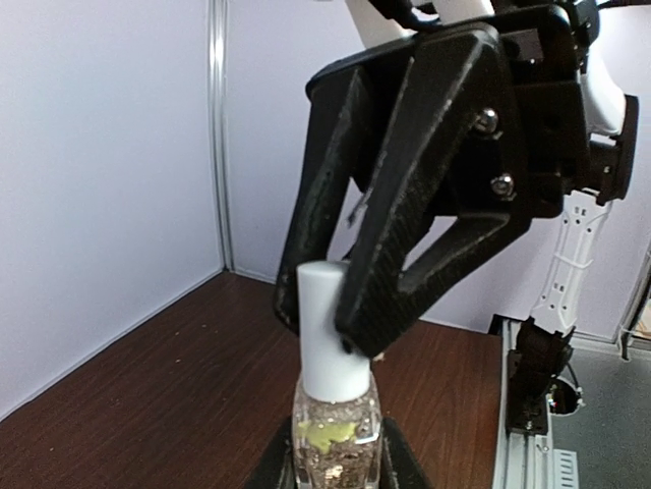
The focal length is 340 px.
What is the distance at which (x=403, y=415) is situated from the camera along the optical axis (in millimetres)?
466

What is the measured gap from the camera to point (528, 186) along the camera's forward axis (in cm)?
9.3

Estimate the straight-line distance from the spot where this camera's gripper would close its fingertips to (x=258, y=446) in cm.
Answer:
39.3

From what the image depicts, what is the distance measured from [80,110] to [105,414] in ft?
1.722

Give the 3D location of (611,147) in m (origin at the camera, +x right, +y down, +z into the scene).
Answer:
(0.329, -0.127, 0.299)

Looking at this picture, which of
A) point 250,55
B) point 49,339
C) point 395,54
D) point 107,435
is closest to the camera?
point 395,54

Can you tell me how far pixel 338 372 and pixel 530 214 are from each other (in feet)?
0.258

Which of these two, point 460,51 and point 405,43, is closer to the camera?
point 460,51

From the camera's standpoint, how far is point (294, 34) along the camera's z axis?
644 millimetres

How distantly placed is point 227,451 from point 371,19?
0.484 meters

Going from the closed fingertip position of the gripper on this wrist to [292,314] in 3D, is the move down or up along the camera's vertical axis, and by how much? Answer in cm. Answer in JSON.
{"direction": "up", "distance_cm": 3.9}

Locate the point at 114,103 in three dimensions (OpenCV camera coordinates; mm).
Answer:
(-428, -295, 529)

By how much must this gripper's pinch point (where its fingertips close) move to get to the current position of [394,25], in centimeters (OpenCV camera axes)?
(2.0, -13.2, 0.7)

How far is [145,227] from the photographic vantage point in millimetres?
662

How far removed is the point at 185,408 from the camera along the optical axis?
1.510 ft

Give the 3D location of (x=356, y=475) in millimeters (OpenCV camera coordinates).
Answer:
(5, 50, 67)

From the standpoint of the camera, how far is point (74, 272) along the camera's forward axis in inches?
20.20

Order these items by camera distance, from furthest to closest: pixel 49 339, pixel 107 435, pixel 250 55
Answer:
1. pixel 250 55
2. pixel 49 339
3. pixel 107 435

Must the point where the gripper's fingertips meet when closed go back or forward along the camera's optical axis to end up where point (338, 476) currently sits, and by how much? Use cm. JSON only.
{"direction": "back", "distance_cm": 2.5}

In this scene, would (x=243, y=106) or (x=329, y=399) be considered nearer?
(x=329, y=399)

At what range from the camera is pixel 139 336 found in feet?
2.001

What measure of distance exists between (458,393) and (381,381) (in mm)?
129

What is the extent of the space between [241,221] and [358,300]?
852 millimetres

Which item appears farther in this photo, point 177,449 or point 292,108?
point 292,108

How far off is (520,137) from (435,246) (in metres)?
0.042

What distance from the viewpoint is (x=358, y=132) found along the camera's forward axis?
0.305ft

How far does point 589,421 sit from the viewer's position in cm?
40.1
